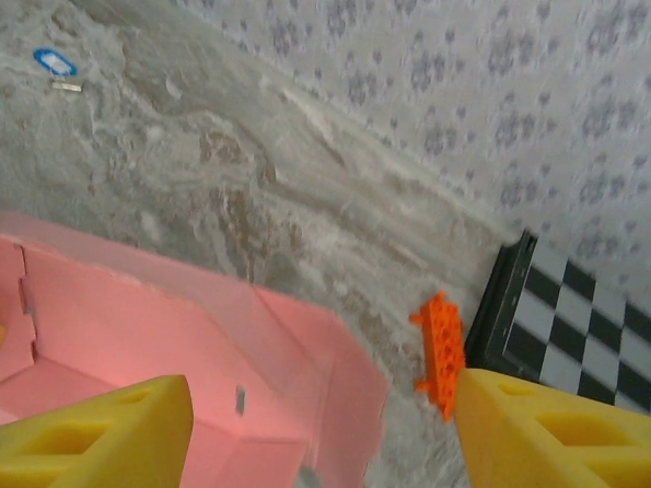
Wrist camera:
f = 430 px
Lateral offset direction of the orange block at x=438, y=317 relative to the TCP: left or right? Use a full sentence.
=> To reach the orange block at x=438, y=317, the hand has to go right.
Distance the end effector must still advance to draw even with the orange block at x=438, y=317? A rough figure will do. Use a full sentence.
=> The approach depth from the fingertips to the orange block at x=438, y=317 is about 10 inches.
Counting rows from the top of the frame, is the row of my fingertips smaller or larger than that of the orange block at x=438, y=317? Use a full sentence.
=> The row number is larger for the fingertips.
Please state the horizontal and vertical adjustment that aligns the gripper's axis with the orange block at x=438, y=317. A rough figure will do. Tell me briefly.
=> Go 5 inches right and 7 inches down.
